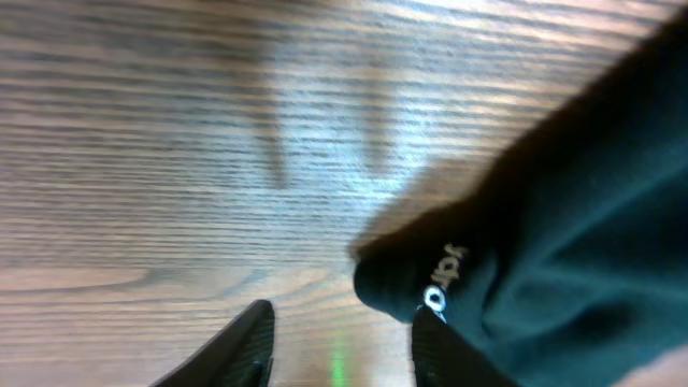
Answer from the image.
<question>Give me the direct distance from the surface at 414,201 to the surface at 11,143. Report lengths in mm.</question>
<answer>approx. 114 millimetres</answer>
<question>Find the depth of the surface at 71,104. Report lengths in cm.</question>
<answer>approx. 8.4 centimetres</answer>
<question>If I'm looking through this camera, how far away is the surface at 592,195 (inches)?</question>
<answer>approx. 3.8 inches</answer>
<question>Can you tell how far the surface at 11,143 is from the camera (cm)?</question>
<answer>approx. 9.1 centimetres</answer>
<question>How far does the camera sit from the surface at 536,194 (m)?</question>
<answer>approx. 0.105 metres</answer>
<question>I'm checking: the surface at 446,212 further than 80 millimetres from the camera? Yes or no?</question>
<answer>yes</answer>
